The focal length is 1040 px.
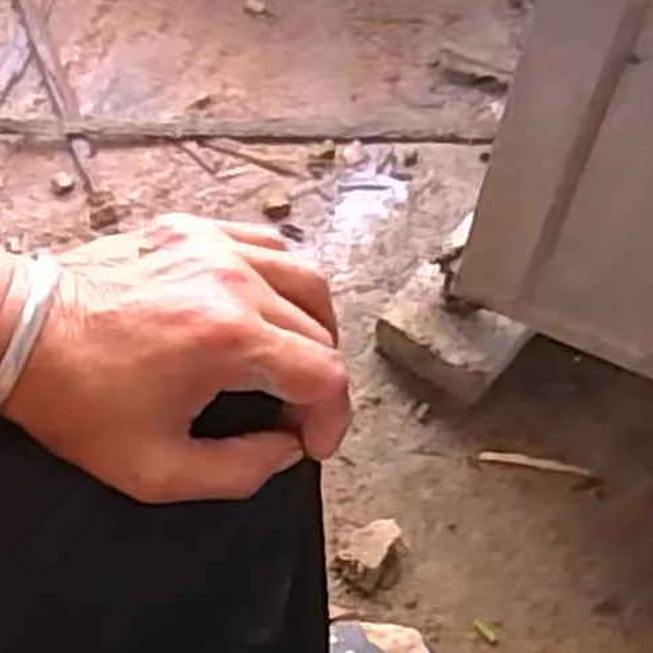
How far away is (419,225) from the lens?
107.8 cm

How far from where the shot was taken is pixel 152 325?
1.110 ft

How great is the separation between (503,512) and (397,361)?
0.17 metres

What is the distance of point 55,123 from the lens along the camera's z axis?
111.0cm

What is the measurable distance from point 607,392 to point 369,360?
8.36 inches

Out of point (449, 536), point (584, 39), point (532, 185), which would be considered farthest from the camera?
point (449, 536)

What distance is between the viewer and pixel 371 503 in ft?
2.92

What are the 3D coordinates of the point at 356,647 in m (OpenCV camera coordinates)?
(0.022, 0.238, 0.761)

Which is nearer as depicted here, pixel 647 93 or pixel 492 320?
pixel 647 93

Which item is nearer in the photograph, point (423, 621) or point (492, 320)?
point (423, 621)

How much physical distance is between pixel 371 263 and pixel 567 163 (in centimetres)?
31.3

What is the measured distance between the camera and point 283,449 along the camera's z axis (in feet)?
1.22

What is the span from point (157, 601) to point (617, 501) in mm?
573

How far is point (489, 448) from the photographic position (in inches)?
36.52

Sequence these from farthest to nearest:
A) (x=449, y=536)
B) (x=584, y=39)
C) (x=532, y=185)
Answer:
(x=449, y=536)
(x=532, y=185)
(x=584, y=39)

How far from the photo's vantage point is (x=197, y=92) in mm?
1169

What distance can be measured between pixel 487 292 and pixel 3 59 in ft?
2.12

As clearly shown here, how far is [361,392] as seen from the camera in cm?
95.5

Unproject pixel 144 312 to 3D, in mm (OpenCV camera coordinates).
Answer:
(-60, -4, 341)

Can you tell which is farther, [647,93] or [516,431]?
[516,431]

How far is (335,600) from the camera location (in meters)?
0.83

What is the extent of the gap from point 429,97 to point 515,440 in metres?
0.43

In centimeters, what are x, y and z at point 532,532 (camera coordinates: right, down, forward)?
(17.0, 17.3, 87.9)
